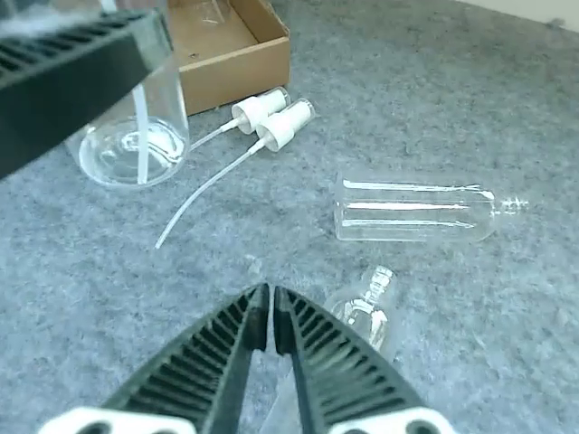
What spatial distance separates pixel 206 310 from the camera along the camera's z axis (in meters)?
0.228

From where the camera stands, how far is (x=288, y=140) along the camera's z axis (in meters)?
0.285

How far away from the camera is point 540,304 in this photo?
0.231 m

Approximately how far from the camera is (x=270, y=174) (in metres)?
0.281

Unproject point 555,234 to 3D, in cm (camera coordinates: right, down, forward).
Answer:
(16.0, 1.1, 25.6)

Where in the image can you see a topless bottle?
(365, 312)

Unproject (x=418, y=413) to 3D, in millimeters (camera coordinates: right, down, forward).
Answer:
(23, 37, 78)

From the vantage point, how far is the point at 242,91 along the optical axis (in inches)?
12.25

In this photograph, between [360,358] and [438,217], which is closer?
[360,358]

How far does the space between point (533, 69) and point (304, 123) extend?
0.670 feet

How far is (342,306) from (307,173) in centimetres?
9.8

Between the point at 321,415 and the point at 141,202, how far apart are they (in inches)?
8.67

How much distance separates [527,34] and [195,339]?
1.322 ft

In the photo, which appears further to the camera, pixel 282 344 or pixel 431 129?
pixel 431 129

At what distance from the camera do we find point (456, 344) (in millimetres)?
219

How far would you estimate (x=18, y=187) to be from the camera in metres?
0.272

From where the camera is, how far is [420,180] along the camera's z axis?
0.913ft

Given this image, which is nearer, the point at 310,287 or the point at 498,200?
the point at 310,287
